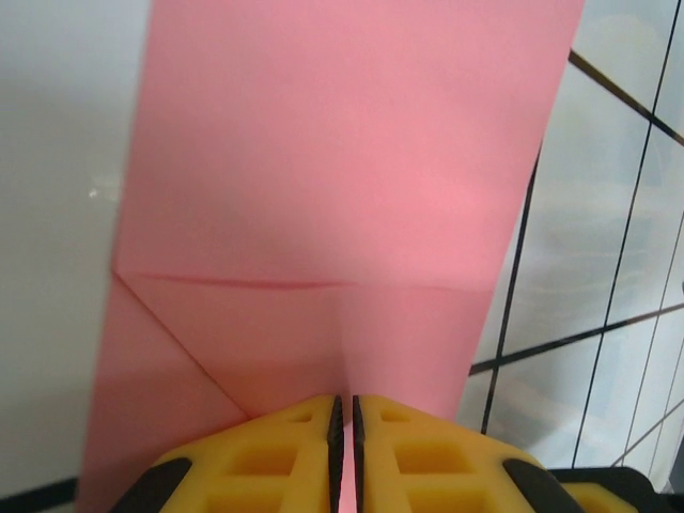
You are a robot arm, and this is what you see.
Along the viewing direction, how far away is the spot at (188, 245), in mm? I'd estimate 66 millimeters.
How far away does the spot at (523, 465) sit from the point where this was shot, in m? Depth: 0.061 meters.
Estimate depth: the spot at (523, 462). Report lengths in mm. Looks like 62 millimeters.
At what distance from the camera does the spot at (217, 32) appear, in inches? Roughly 2.5 inches.
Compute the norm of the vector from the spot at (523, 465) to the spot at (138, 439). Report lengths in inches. They're about 2.3 inches apart.
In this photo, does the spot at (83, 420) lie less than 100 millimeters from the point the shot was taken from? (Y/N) Y
